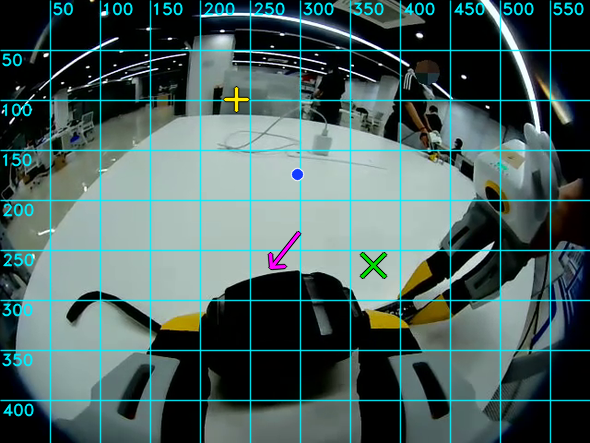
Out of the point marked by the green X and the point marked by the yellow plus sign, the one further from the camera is the point marked by the yellow plus sign.
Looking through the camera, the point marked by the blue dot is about 36.6 centimetres away.
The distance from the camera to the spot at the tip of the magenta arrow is 19.1 centimetres.
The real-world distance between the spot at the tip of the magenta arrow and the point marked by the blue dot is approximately 22.6 centimetres.
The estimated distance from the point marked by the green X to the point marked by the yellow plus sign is 106.6 centimetres.
